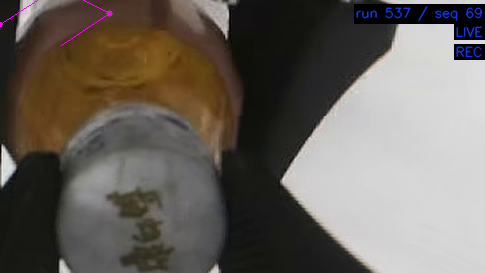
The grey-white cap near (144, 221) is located 1.4 centimeters from the end effector's fingertips.
